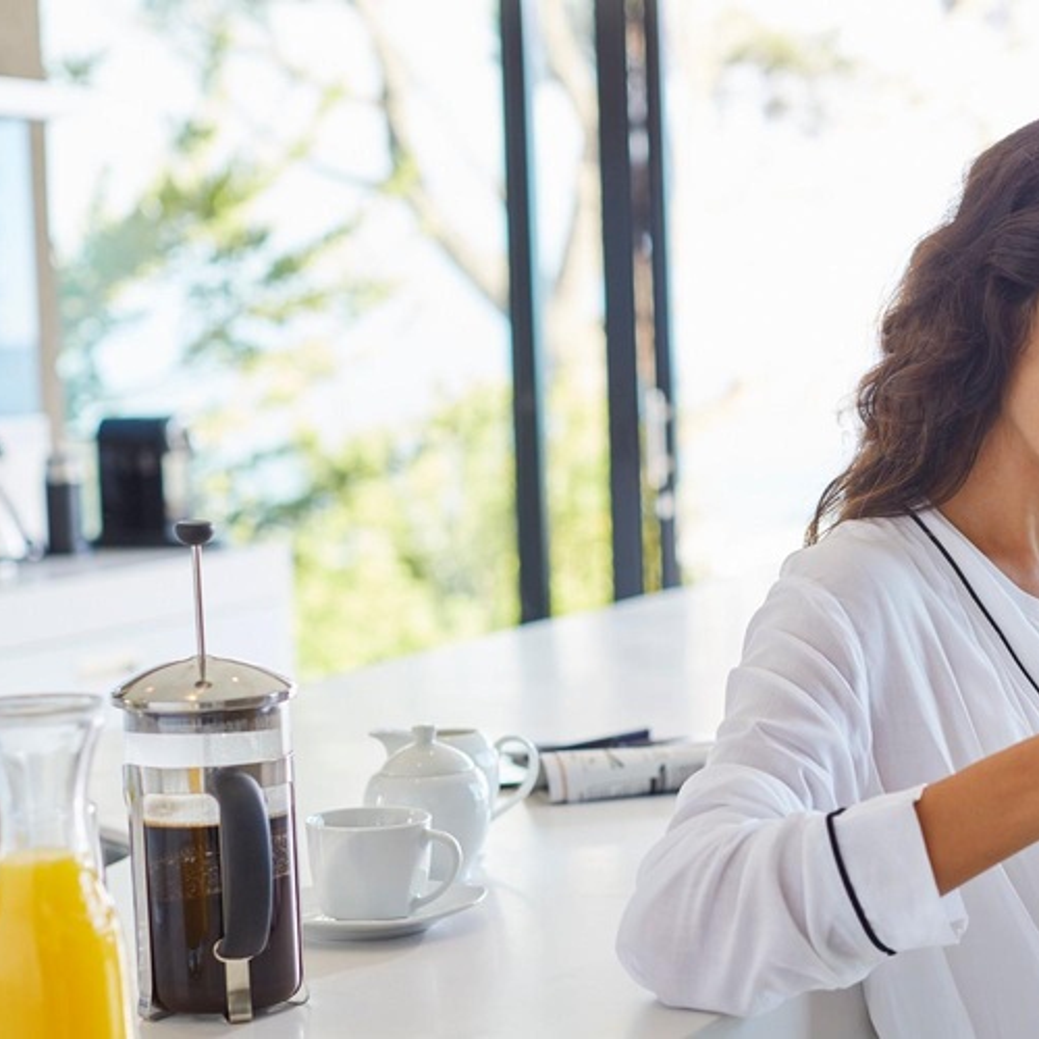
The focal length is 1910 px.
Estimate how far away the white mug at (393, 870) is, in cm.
133.8
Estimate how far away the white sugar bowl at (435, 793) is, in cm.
142.8
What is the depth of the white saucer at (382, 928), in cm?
135.4
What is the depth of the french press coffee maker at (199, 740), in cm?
116.0
